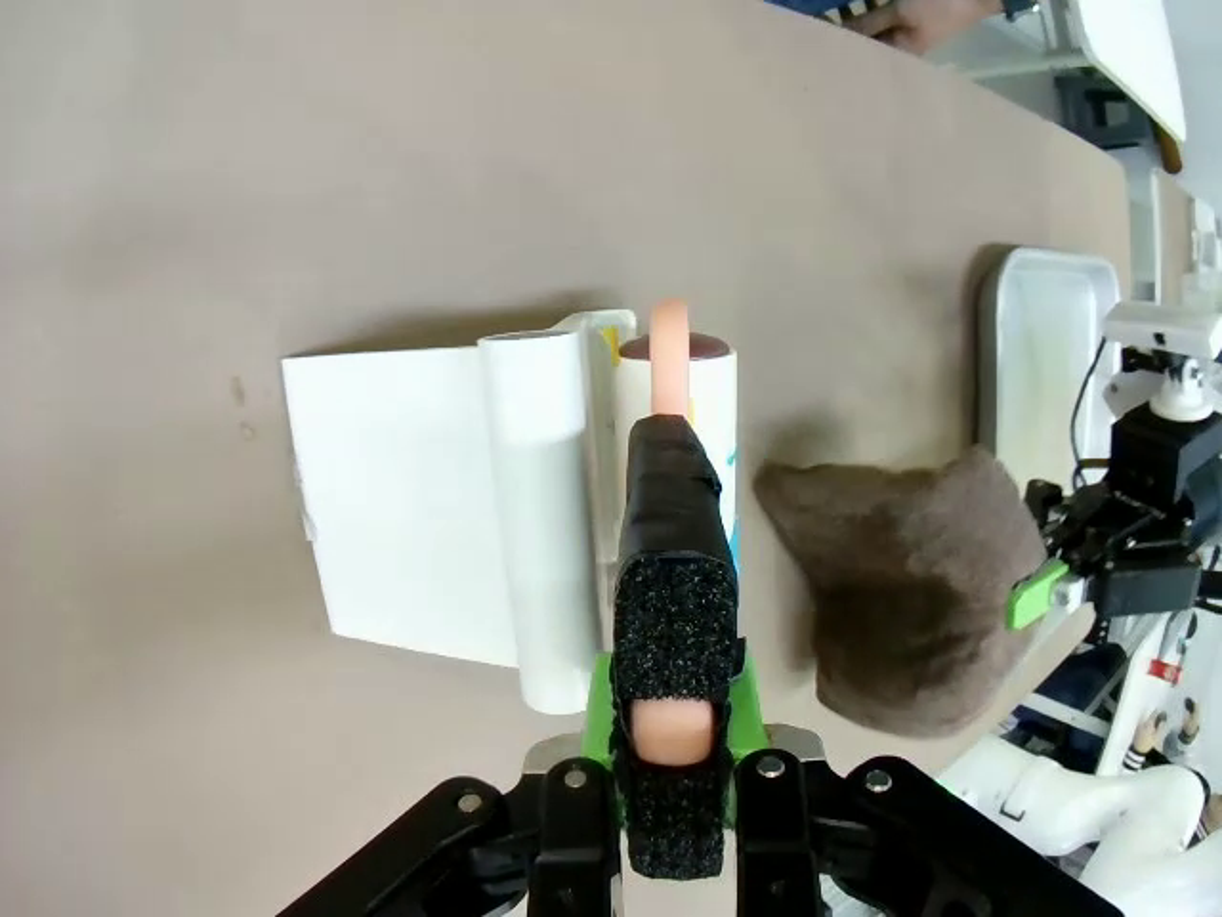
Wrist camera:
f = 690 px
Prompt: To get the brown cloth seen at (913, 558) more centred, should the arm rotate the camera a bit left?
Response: no

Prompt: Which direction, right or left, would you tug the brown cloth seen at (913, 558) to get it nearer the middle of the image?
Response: left

